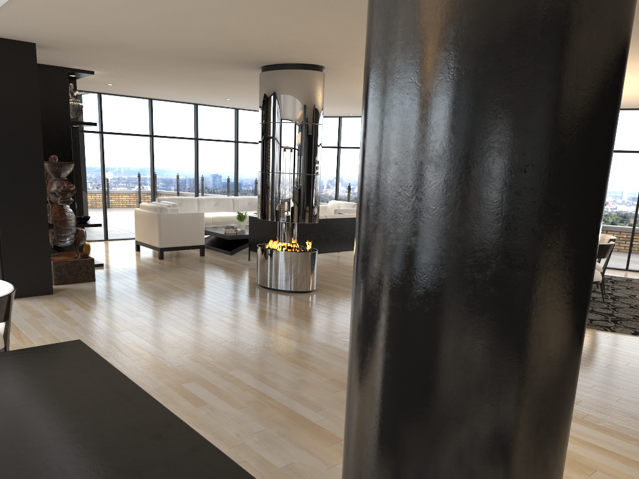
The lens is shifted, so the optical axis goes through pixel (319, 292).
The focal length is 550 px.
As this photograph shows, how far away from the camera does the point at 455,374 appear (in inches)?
75.1

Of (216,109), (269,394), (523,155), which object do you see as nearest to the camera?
(523,155)

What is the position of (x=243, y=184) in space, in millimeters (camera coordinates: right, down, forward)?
(-1726, -2459, 12543)

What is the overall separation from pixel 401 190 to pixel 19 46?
562cm

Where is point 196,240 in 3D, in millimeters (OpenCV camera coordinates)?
(-2076, -873, 9278)

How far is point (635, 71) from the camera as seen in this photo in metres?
6.02

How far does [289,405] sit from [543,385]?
2.10 m

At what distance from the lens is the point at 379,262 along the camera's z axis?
77.0 inches

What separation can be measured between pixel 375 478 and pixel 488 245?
0.98 m

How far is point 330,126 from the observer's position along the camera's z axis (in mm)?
13182

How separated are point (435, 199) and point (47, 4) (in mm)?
4042

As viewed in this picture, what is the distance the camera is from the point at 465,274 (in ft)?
6.00

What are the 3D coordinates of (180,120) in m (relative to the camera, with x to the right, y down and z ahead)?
(-2.85, -3.52, 11.26)

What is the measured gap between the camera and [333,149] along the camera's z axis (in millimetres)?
13249

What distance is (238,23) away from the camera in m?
4.65

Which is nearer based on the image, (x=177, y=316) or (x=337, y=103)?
(x=177, y=316)

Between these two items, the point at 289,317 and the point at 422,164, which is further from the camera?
the point at 289,317

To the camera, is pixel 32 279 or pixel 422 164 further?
pixel 32 279

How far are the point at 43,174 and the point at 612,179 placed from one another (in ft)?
29.2

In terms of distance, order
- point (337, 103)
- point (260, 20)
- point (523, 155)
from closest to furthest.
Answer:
point (523, 155) < point (260, 20) < point (337, 103)

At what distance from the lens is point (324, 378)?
13.9 ft

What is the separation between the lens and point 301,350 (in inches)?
192

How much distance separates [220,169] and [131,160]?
78.2 inches
